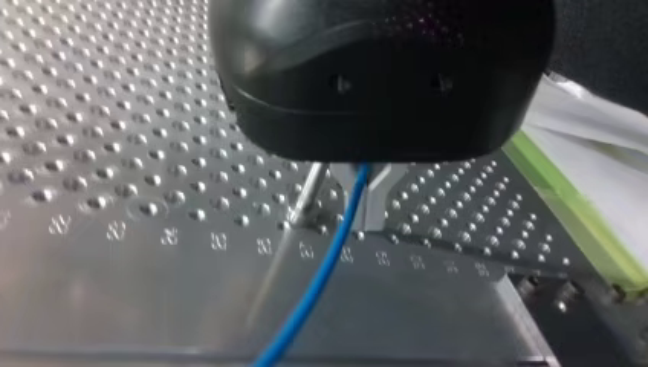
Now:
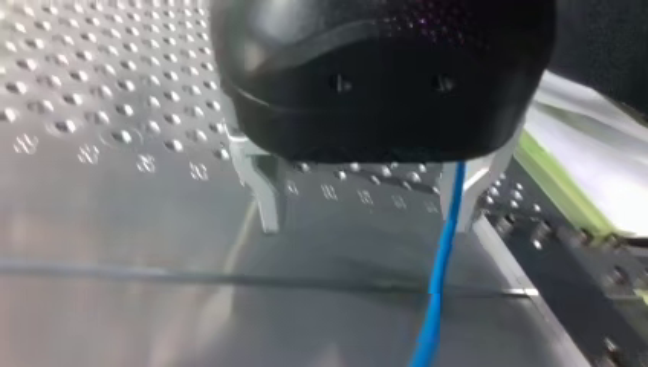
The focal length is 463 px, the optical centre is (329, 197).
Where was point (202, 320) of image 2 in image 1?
out of view
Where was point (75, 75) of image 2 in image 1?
[109, 147]
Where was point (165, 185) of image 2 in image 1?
[186, 259]
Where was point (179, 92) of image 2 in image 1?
[207, 157]
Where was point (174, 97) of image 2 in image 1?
[202, 162]
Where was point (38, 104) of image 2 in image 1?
[74, 181]
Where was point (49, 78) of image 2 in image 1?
[85, 152]
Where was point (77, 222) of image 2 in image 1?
[102, 303]
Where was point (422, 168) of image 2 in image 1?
[444, 223]
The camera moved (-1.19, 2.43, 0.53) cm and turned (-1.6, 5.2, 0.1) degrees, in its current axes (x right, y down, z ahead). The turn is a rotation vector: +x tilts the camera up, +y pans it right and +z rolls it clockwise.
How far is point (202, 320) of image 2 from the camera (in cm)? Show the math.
In image 1: out of view, so can't triangulate
Depth by eye ≈ 13.9 cm
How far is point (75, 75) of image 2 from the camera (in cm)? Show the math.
In image 1: (109, 147)
Lens distortion: small
Corrected for the turn = (109, 147) rotated by (1.6, -5.2, -0.1) degrees = (54, 131)
Parallax in y = 131 - 75 = 56 px
Pixels from centre = 131 - 197 = -66 px
Depth = (focal length * move down - pixels from centre * move ahead) / parallax = (463 * 2.43 - (-66) * 0.53) / 56 = (1125.09 - (-34.98)) / 56 = 1160.07 / 56 = 20.7 cm
